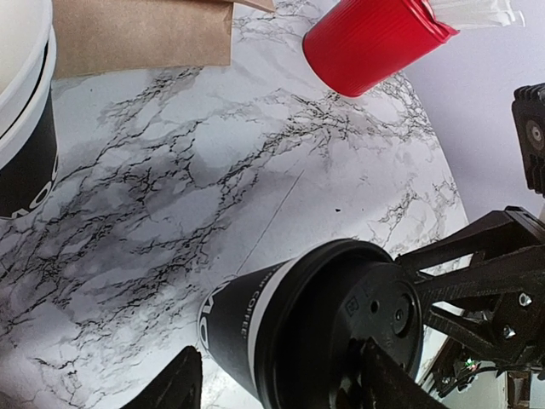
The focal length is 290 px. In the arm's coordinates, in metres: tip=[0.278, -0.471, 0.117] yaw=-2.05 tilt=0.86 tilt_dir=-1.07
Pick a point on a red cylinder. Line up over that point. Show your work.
Red cylinder: at (366, 40)
Where the gripper would land: (280, 359)
Gap right in the image ≈ 0.126 m
Gap up in the image ≈ 0.252 m
Image right, in the arm's axes = (cos(yaw), sin(yaw)) = (cos(-2.05), sin(-2.05)) = (-0.461, -0.887)
Image up, in the arm's axes = (-sin(yaw), cos(yaw)) = (0.887, -0.461)
Move = gap right × image right + gap up × image up = 0.126 × (-0.461, -0.887) + 0.252 × (0.887, -0.461) = (0.165, -0.228) m
Goal = tip + move = (0.278, -0.471) + (0.165, -0.228) = (0.443, -0.699) m
Distance to move = √(0.165² + (-0.228)²) = 0.281 m
Lined up already (within 0.02 m)? 0.281 ≥ 0.02, so no
